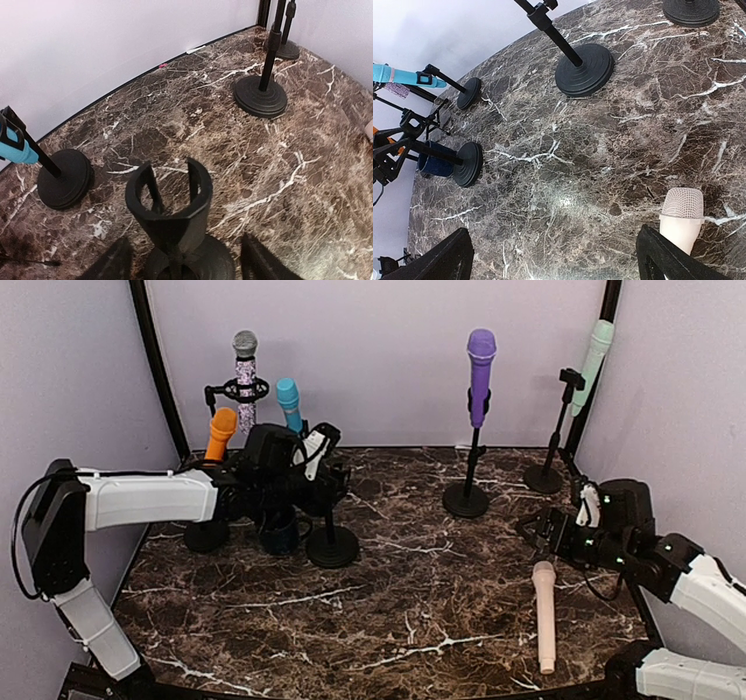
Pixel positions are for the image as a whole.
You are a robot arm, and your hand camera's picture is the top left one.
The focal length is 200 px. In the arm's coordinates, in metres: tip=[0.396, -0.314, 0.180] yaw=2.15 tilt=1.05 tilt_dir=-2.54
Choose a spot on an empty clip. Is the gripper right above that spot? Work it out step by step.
Empty clip: pixel (169, 198)
Going straight down, the gripper lands at: (186, 247)
Offset right in the picture ~ -0.029 m
Offset up in the picture ~ 0.087 m
Picture right, in the arm's axes = (cos(yaw), sin(yaw)) = (cos(2.15), sin(2.15)) = (-0.547, 0.837)
Picture up, in the arm's axes = (-sin(yaw), cos(yaw)) = (-0.837, -0.547)
Move = offset right * picture right + offset up * picture up = -0.029 * (-0.547, 0.837) + 0.087 * (-0.837, -0.547) = (-0.057, -0.072) m
Target = tip + move = (0.396, -0.314) + (-0.057, -0.072) = (0.339, -0.386) m
Length of the move = sqrt((-0.057)**2 + (-0.072)**2) = 0.092 m
Lined up (within 0.02 m)? 0.092 >= 0.02, so no
